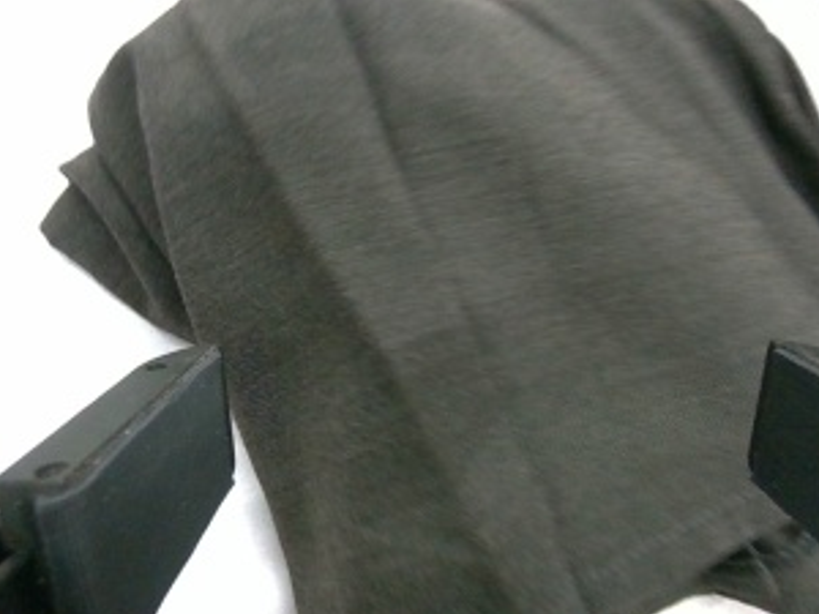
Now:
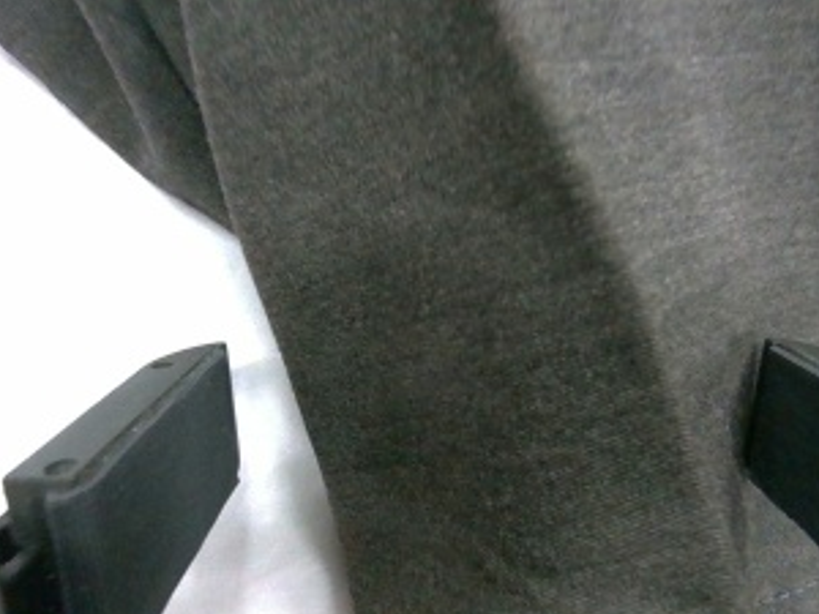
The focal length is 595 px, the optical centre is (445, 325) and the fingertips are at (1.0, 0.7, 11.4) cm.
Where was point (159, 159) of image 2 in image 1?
[159, 311]
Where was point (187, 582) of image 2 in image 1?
[180, 583]
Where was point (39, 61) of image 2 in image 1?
[89, 261]
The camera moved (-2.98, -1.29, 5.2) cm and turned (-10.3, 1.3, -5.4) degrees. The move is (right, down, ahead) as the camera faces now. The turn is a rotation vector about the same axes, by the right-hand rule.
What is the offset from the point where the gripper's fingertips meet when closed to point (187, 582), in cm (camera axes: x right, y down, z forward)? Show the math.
In image 1: (180, 583)
Lens distortion: small
With the camera's turn undone = (180, 583) rotated by (10.3, -1.3, 5.4) degrees = (161, 441)
Disparity in y = 441 − 582 = -141 px
Pixels from centre = 441 − 325 = 116 px
Depth = (focal length × move down − pixels from centre × move ahead) ÷ disparity = (595 × (-1.29) − 116 × 5.2) ÷ (-141) = (-767.55 − 603.2) ÷ (-141) = -1370.75 ÷ (-141) = 9.7 cm
Right of the camera = (x − centre x) × depth ÷ focal length = (187 − 445) × 9.7 ÷ 595 = -4.2 cm
Down from the camera = (y − centre y) × depth ÷ focal length = (582 − 325) × 9.7 ÷ 595 = 4.2 cm
Offset = (right, down, depth) − fingertips = (-4.2, 4.2, 9.7) − (1.0, 0.7, 11.4) = (-5.2, 3.5, -1.7) cm
Would closing now pinch that exact spot? no
